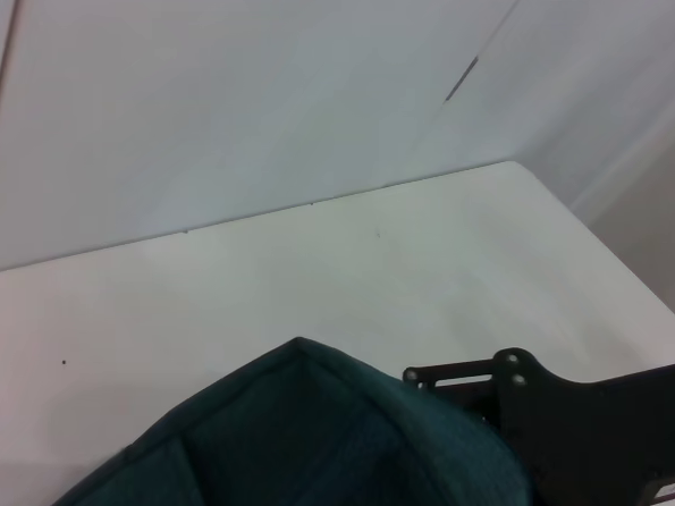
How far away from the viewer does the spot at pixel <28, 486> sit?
327 mm
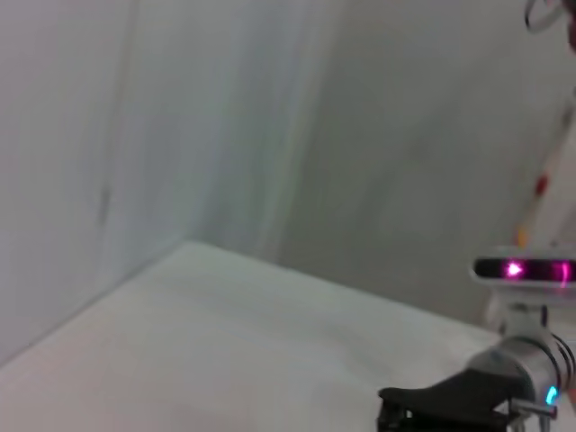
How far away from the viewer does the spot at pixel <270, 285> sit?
796 mm
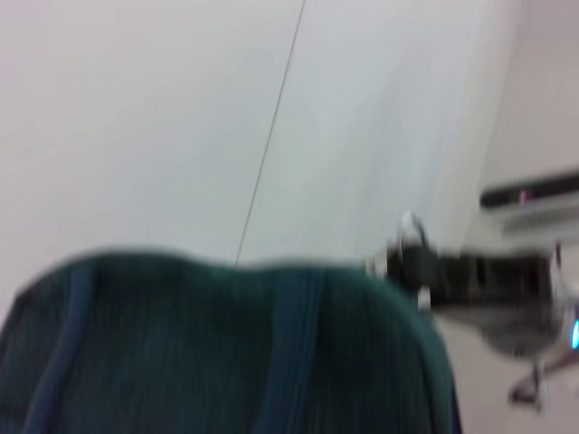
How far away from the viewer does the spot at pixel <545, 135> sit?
1548 mm
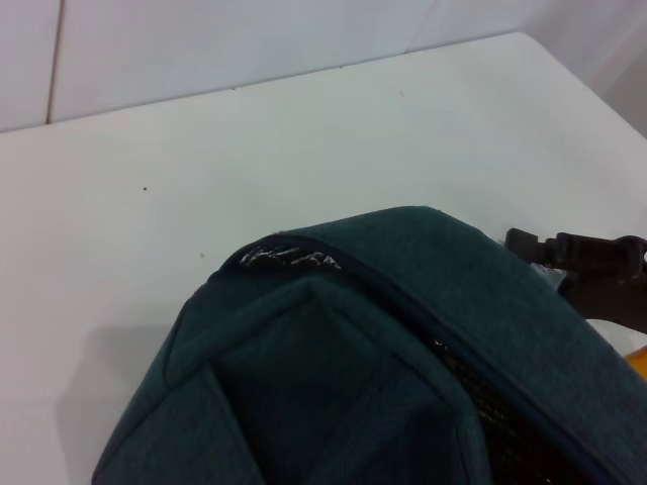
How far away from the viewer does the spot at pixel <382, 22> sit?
566 mm
